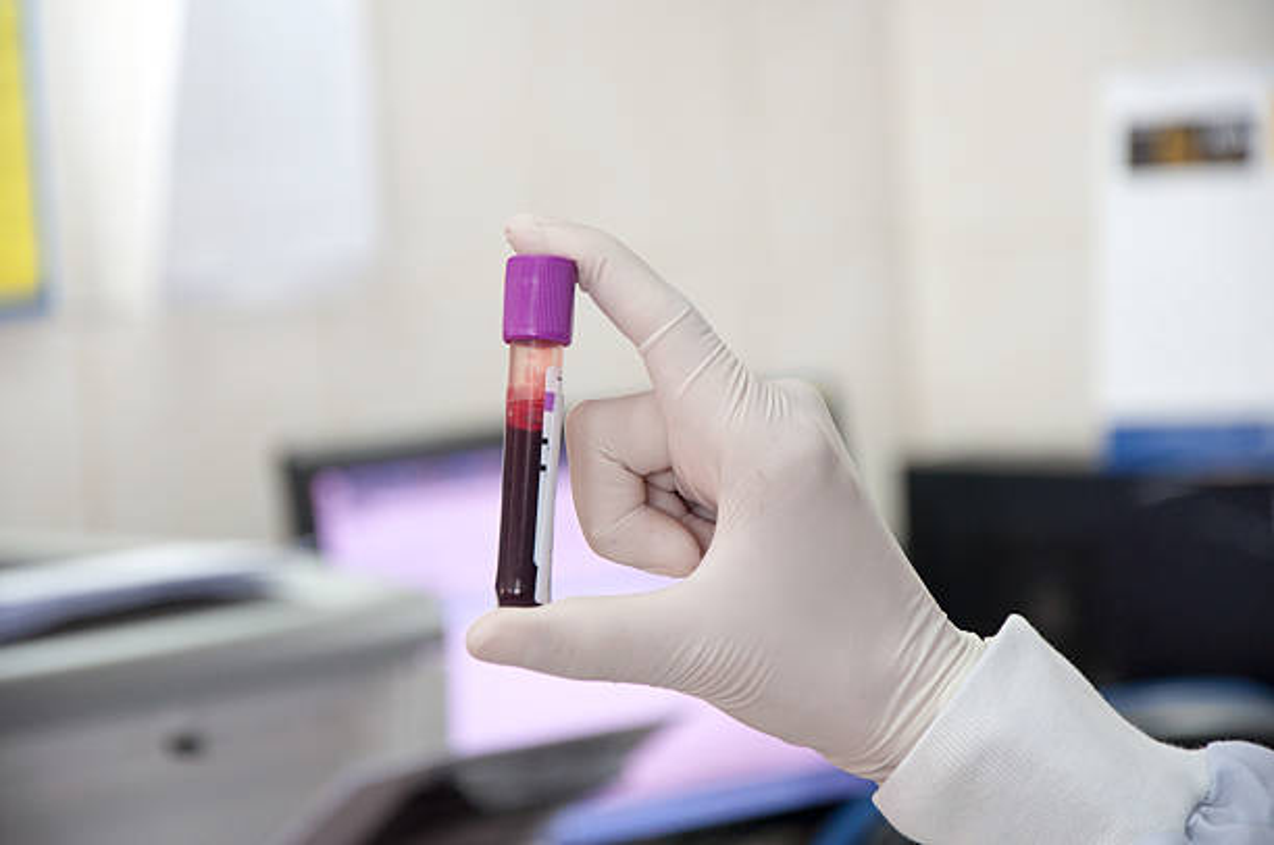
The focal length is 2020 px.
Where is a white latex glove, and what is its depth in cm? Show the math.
Pixel: (731, 544)
Opposite edges: (511, 223), (889, 769)
Size in the image = sqrt((889 - 511)^2 + (769 - 223)^2) = 664 px
True size: about 15.5 cm
Depth = focal length * true size / size in the image = 2020 * 15.5 / 664 = 47.2 cm
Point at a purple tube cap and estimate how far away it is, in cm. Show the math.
Pixel: (540, 298)
Opposite edges: (536, 340), (542, 257)
Size in the image = sqrt((542 - 536)^2 + (340 - 257)^2) = 83 px
True size: about 1.9 cm
Depth = focal length * true size / size in the image = 2020 * 1.9 / 83 = 46.2 cm
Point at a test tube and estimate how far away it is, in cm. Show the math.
Pixel: (533, 423)
Opposite edges: (521, 606), (542, 257)
Size in the image = sqrt((542 - 521)^2 + (606 - 257)^2) = 350 px
True size: about 8.0 cm
Depth = focal length * true size / size in the image = 2020 * 8.0 / 350 = 46.2 cm
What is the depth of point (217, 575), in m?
0.585
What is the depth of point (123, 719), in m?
0.522
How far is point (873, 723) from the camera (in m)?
0.483
